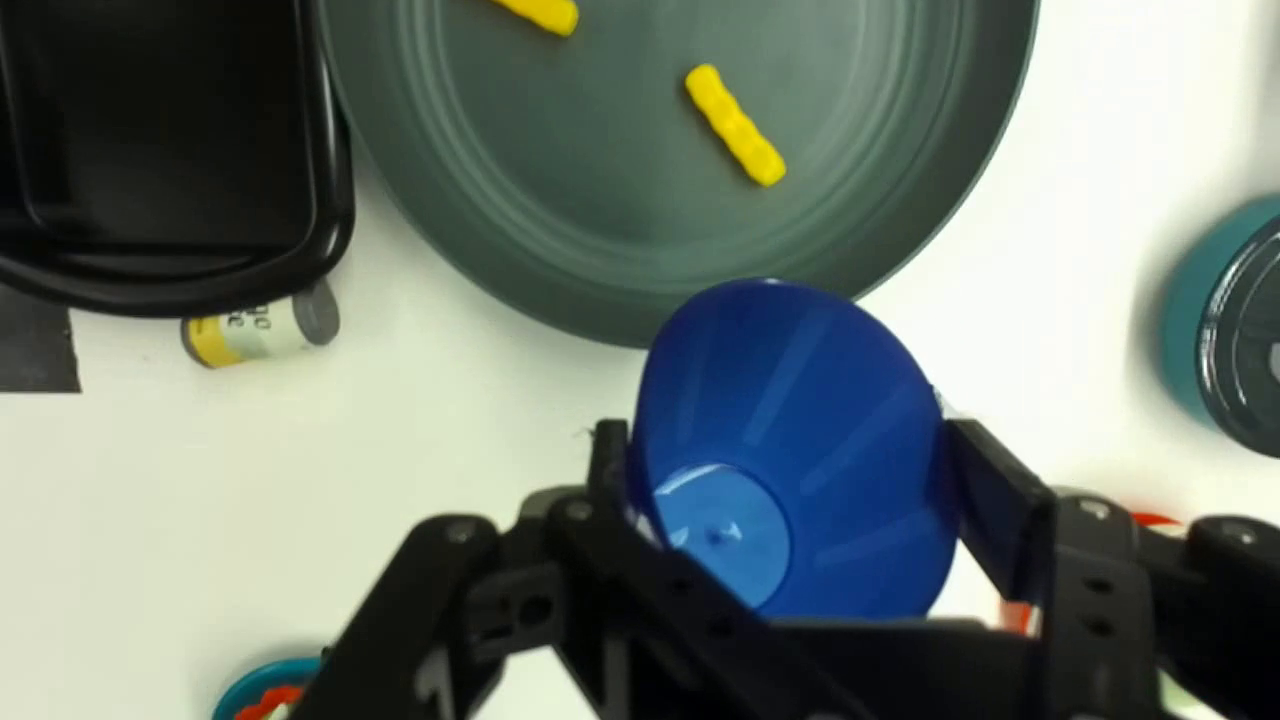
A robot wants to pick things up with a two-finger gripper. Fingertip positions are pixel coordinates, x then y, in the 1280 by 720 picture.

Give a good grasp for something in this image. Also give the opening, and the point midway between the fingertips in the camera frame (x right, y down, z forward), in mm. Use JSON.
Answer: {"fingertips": [[699, 159], [766, 100]], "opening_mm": 35, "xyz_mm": [35, -92, 291]}

